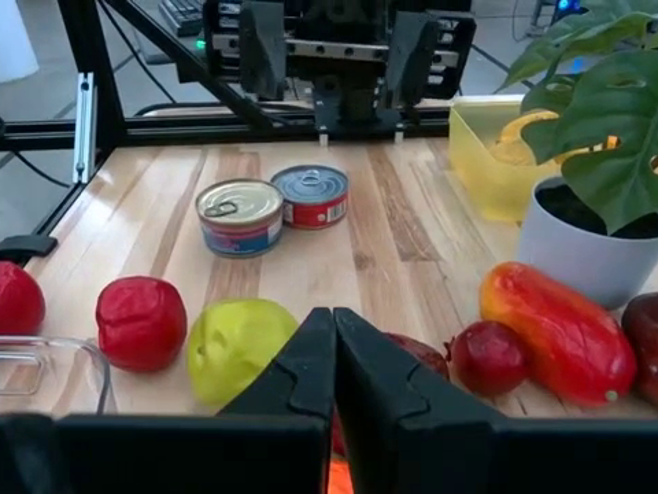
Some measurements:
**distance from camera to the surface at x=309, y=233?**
Depth: 46.1 cm.

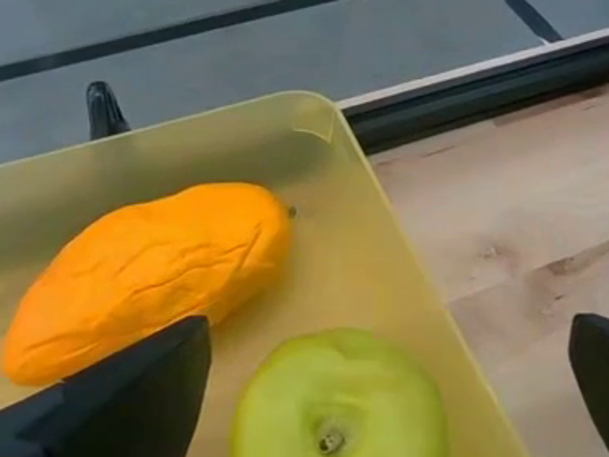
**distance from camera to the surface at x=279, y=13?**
Depth: 186.1 cm.

